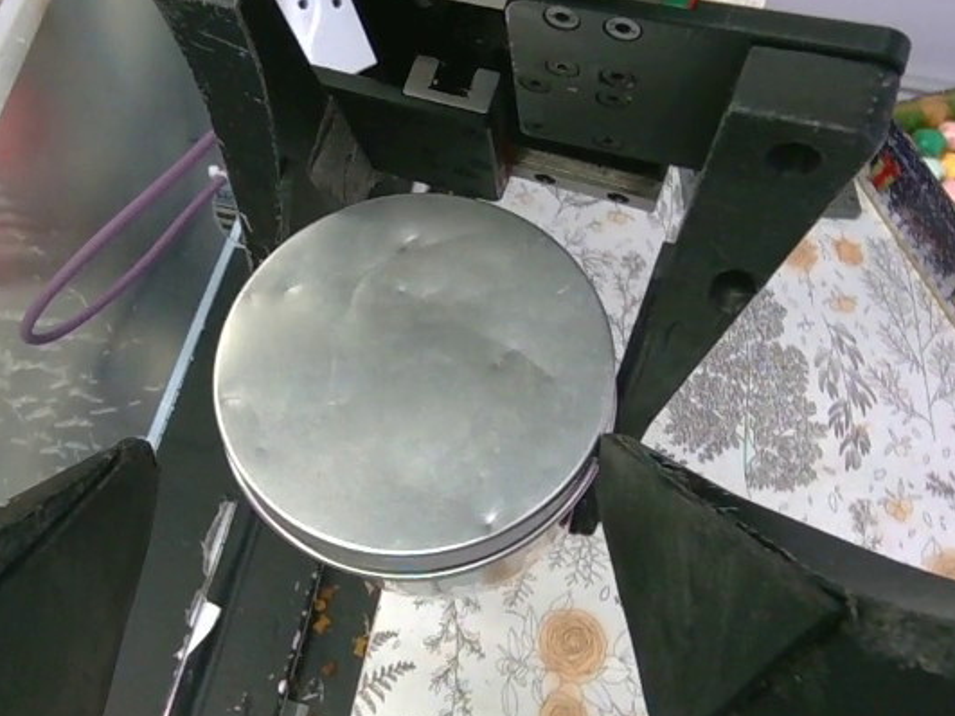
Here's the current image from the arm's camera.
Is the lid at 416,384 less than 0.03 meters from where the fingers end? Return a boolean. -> True
